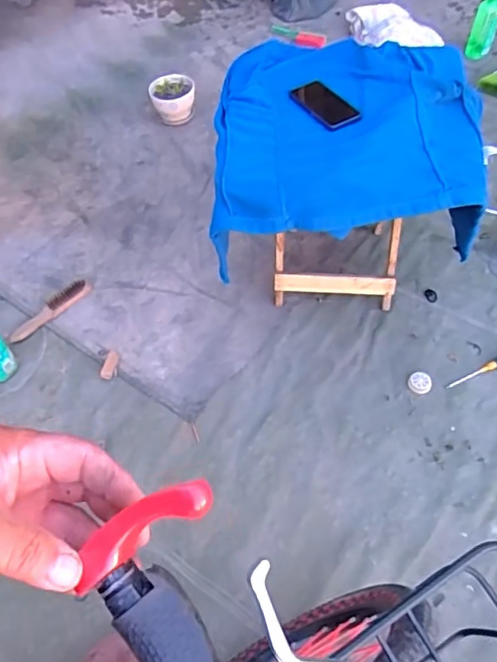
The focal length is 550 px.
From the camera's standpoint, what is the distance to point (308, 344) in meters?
1.382

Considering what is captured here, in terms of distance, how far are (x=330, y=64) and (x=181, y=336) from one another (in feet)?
2.420

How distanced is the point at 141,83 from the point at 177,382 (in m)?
1.308

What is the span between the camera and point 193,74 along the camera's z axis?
201.6 centimetres

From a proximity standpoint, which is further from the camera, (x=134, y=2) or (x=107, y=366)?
(x=134, y=2)

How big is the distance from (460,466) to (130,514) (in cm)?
105.6

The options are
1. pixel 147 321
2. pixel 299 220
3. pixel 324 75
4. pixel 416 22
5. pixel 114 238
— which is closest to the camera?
pixel 299 220

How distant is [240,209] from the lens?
1.017 m

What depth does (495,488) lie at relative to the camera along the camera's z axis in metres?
1.142

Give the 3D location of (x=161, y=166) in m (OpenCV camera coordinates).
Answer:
(-0.288, -0.545, 1.792)

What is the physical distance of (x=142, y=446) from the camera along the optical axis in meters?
1.290

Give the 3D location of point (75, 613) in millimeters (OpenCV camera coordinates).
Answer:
(-343, 557, 1079)

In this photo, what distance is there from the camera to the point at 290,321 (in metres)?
1.425

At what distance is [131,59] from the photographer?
6.928 feet

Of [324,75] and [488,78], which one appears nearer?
[324,75]

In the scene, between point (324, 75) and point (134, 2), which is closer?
point (324, 75)

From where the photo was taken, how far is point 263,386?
1333 millimetres

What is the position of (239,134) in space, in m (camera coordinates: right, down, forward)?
(-0.018, -0.392, 1.082)

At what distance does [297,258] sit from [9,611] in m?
1.071

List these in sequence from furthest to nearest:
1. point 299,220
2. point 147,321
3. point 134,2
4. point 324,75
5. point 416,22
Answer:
point 134,2, point 416,22, point 147,321, point 324,75, point 299,220

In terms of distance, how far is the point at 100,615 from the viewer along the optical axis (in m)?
1.079

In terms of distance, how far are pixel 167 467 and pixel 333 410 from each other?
1.328 feet

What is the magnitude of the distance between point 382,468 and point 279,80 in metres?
0.860
